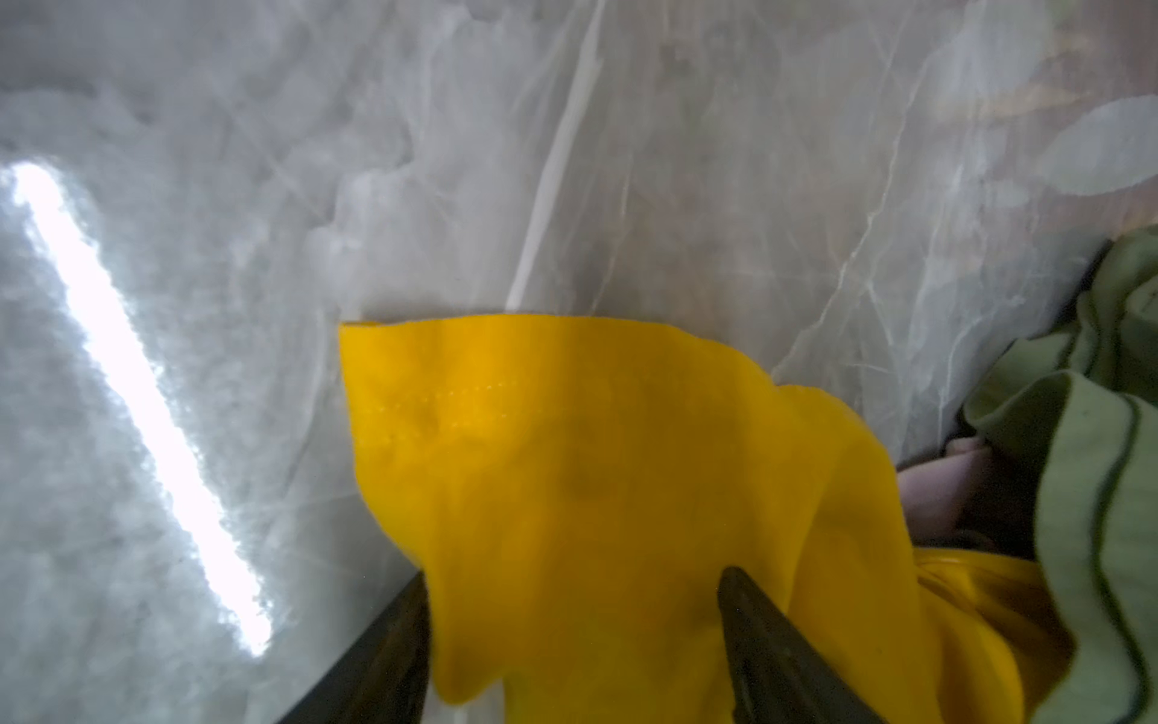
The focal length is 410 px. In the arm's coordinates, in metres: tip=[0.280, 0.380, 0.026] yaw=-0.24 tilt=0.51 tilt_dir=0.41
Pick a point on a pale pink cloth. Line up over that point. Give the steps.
Pale pink cloth: at (939, 483)
Going straight down, the gripper lands at: (547, 549)
Gap right in the image ≈ 0.169 m
Gap up in the image ≈ -0.011 m (measured parallel to the ground, though from here the point appears above the landing spot)
Image right, in the arm's axes = (cos(yaw), sin(yaw)) = (cos(-0.24), sin(-0.24)) = (0.971, -0.238)
Image up, in the arm's axes = (-sin(yaw), cos(yaw)) = (0.238, 0.971)
Move = gap right × image right + gap up × image up = 0.169 × (0.971, -0.238) + (-0.011) × (0.238, 0.971) = (0.161, -0.051) m
Target = tip + move = (0.280, 0.380) + (0.161, -0.051) = (0.441, 0.329) m
Length of the move = √(0.161² + (-0.051)²) = 0.169 m
Lined up to begin with (within 0.02 m)? 0.169 ≥ 0.02, so no
